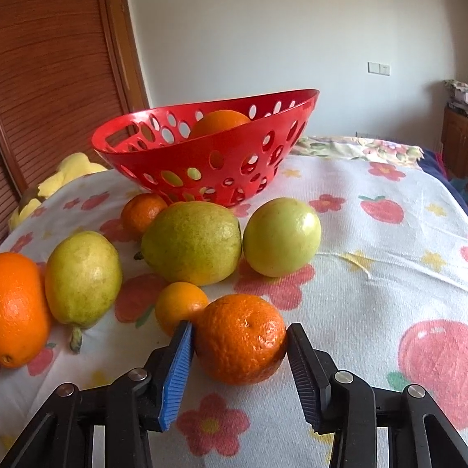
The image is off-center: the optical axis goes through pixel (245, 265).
position of the tangerine wrt camera, x right, y up, z backward, units cm?

[0.1, -3.2, -10.1]

What are the camera-frame x, y, z coordinates of the green apple, in cm? The axes are x right, y up, z backward.

[2.5, 1.4, -14.9]

Where is the green pear located with respect to the camera? Answer as x, y, z in cm, with axes x right, y up, z backward.

[-2.8, 1.0, -14.4]

